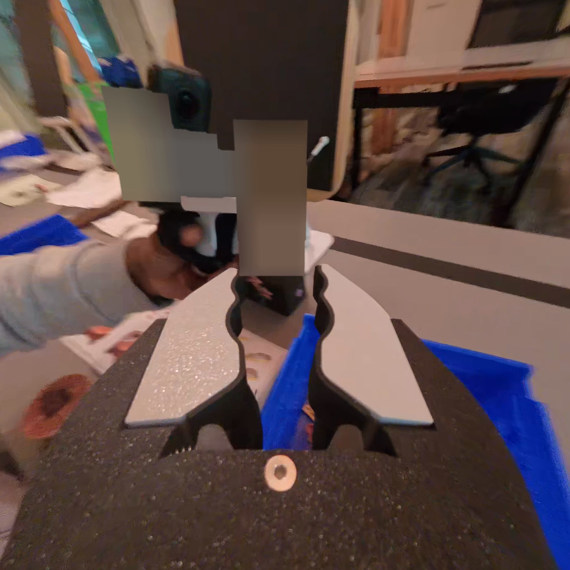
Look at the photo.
[request] Depth reading at the round orange-brown Lego build seen at (53, 402) (centimetres)?
[reply] 32.2
[request] Report the point-to-point distance between the surface at (16, 94) and the surface at (250, 361). Measure in centimetres.
[reply] 693.3
[request] Now find how far the bench seen at (444, 245) is from the round orange-brown Lego build seen at (53, 402). Measure in centimetres.
[reply] 67.0
[request] What is the depth value of the bench seen at (444, 245) (centimetres)?
[reply] 52.0
